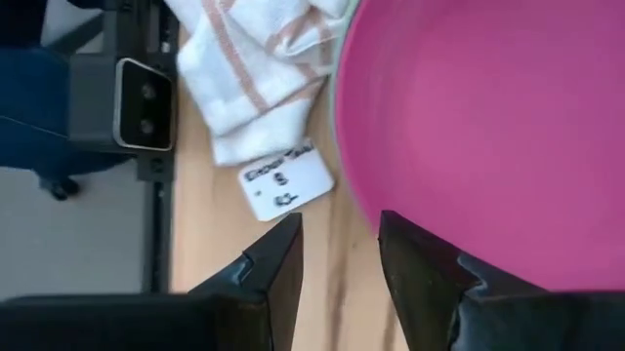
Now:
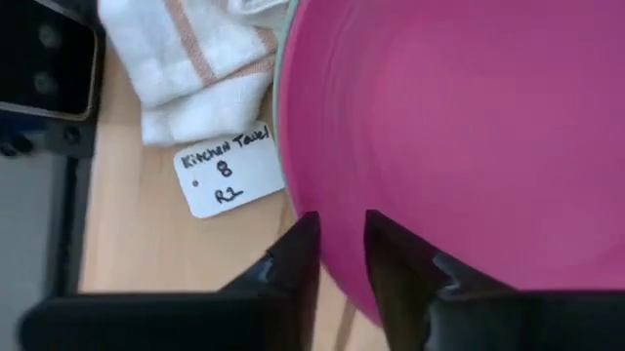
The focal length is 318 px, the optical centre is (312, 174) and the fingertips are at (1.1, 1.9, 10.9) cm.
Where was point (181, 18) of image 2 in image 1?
[238, 64]
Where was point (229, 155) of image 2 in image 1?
[284, 167]
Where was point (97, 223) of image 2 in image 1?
[181, 235]
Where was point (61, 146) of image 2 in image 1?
[149, 175]
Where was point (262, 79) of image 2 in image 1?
[305, 104]
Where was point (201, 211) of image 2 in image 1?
[264, 215]
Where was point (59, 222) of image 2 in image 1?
[150, 236]
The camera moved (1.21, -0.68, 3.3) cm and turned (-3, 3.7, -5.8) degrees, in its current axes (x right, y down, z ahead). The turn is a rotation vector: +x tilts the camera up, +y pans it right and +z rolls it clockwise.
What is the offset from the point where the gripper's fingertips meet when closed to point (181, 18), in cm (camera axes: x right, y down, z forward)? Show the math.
In image 1: (238, 64)
Lens distortion: small
Without the rotation = (238, 64) rotated by (3, -3.7, 5.8) degrees = (227, 35)
Shift in x = 227 - 181 = 46 px
Pixels from centre = 227 - 312 = -85 px
Depth = (focal length × move right - pixels from centre × move ahead) / shift = (318 × 1.21 - (-85) × 3.3) / 46 = (384.78 - (-280.5)) / 46 = 665.28 / 46 = 14.5 cm
Right of the camera = (x - centre x) × depth / focal length = (181 - 312) × 14.5 / 318 = -6.0 cm
Down from the camera = (y - centre y) × depth / focal length = (18 - 174) × 14.5 / 318 = -7.1 cm
From the fingertips = (right, down, depth) - fingertips = (-6.0, -7.1, 14.5) - (1.1, 1.9, 10.9) = (-7.1, -9.0, 3.6) cm
If I closed now, would that point be between the fingertips? no
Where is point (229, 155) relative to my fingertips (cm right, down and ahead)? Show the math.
In image 1: (284, 167)
Lens distortion: small
Without the rotation = (284, 167) rotated by (3, -3.7, 5.8) degrees = (265, 146)
Shift in x = 265 - 229 = 36 px
Pixels from centre = 265 - 312 = -47 px
Depth = (focal length × move right - pixels from centre × move ahead) / shift = (318 × 1.21 - (-47) × 3.3) / 36 = (384.78 - (-155.1)) / 36 = 539.88 / 36 = 15.0 cm
Right of the camera = (x - centre x) × depth / focal length = (229 - 312) × 15.0 / 318 = -3.9 cm
Down from the camera = (y - centre y) × depth / focal length = (155 - 174) × 15.0 / 318 = -0.9 cm
From the fingertips = (right, down, depth) - fingertips = (-3.9, -0.9, 15.0) - (1.1, 1.9, 10.9) = (-5.0, -2.8, 4.1) cm
If I closed now, would that point be between the fingertips? no
